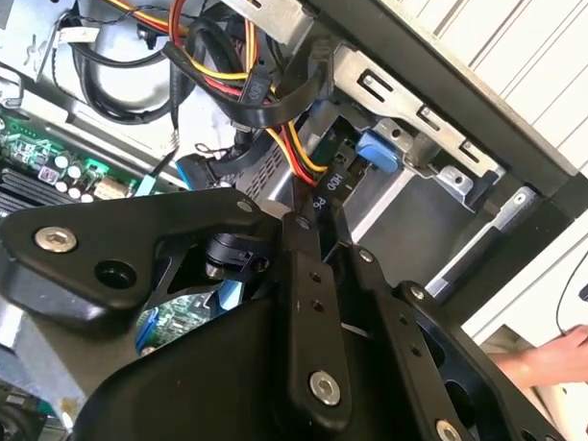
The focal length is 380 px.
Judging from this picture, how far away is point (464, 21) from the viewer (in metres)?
0.269

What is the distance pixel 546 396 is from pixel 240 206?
2.864 feet

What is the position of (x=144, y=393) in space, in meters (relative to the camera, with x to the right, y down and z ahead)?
(-0.022, 0.026, 0.056)

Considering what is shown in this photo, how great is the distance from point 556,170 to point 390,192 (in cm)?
6.0

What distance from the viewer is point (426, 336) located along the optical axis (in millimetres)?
104

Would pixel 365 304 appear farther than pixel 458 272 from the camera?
No

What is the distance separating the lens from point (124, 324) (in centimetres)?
6.7

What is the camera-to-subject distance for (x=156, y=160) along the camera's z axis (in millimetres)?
288

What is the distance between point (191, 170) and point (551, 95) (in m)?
0.292

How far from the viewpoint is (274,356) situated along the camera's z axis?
0.072 m

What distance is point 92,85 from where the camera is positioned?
25.7 centimetres

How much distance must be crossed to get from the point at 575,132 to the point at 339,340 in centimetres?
35.9

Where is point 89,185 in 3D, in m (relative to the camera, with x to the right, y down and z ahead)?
(-0.147, -0.025, 0.273)

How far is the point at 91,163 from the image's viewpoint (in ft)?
0.889

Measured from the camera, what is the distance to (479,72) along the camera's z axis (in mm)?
289

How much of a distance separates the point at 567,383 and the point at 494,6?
2.486 ft

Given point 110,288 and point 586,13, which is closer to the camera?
point 110,288

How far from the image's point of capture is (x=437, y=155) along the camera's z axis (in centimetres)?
15.3

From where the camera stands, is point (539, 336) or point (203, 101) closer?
point (203, 101)

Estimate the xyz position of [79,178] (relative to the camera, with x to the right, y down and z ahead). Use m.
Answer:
(-0.153, -0.030, 0.270)

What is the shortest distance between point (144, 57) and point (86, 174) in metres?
0.092

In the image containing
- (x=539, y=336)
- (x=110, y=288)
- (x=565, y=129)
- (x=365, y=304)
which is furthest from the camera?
(x=539, y=336)

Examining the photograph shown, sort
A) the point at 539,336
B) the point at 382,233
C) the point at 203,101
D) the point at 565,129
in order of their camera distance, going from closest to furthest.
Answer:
1. the point at 382,233
2. the point at 203,101
3. the point at 565,129
4. the point at 539,336
